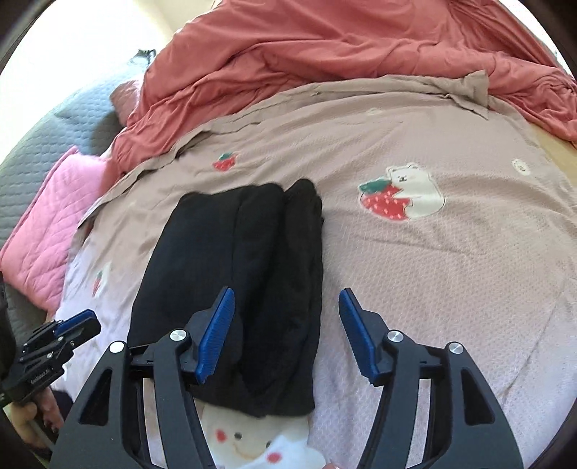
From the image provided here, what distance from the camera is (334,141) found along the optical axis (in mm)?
312

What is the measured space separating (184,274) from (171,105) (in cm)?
54.3

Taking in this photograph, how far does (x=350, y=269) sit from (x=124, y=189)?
65.2cm

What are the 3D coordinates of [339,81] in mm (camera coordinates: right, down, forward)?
(106, -306, 347)

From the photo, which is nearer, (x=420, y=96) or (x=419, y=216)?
(x=419, y=216)

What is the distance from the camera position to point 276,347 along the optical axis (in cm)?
14.6

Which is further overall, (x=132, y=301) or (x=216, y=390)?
(x=132, y=301)

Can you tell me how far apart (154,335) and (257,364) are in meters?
0.107

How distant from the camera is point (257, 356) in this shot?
14.3 cm

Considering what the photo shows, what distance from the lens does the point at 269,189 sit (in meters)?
0.218

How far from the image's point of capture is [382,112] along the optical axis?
12.61 inches

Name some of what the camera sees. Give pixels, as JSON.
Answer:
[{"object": "pink pillow", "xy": [47, 224]}, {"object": "grey quilted cover", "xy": [54, 137]}]

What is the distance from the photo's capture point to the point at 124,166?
2.010ft

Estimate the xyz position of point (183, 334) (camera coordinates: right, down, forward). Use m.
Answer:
(-0.039, 0.037, 0.072)

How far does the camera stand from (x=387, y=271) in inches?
7.15

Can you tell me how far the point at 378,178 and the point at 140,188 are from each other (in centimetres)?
57.3

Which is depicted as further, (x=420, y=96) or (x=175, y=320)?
(x=420, y=96)

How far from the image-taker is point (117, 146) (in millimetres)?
579
